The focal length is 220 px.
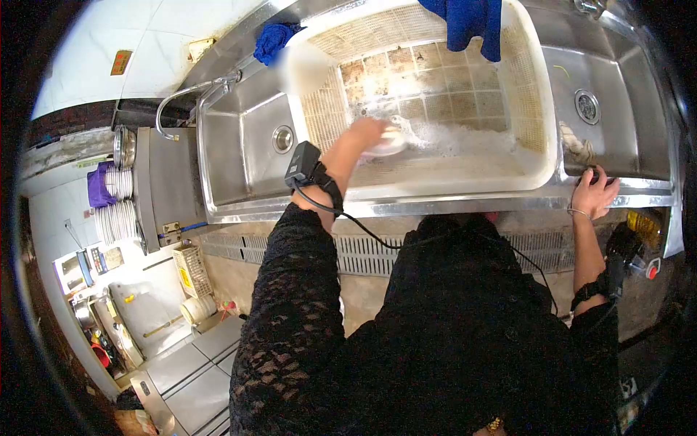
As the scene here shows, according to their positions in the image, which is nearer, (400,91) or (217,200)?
(400,91)

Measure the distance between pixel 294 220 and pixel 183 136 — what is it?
0.987 metres

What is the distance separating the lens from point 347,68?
1.801 feet

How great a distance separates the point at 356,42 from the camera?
443 mm

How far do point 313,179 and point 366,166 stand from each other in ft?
1.068

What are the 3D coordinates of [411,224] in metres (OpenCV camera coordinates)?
(0.306, 0.053, 1.315)

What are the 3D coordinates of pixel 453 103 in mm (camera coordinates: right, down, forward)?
(240, -290, 489)

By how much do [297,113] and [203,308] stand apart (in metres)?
3.670

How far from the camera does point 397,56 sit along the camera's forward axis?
0.488 meters

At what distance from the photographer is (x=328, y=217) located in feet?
1.010

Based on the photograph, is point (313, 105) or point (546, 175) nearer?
point (546, 175)

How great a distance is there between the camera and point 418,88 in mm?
510

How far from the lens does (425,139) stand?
0.533 m

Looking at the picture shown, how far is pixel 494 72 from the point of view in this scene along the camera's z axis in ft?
1.354

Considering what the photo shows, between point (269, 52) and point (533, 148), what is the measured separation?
0.692 m

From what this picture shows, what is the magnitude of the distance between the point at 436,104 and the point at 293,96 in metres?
0.360

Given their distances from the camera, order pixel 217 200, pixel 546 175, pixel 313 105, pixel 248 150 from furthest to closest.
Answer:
1. pixel 248 150
2. pixel 217 200
3. pixel 313 105
4. pixel 546 175

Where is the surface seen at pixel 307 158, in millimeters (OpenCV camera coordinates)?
(-71, -78, 290)

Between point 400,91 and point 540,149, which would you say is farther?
point 400,91

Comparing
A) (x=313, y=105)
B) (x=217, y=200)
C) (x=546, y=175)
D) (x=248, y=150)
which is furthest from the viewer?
(x=248, y=150)

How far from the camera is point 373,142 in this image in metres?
0.453

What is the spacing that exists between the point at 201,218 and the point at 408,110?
93.1cm

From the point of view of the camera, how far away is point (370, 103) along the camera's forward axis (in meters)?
0.570
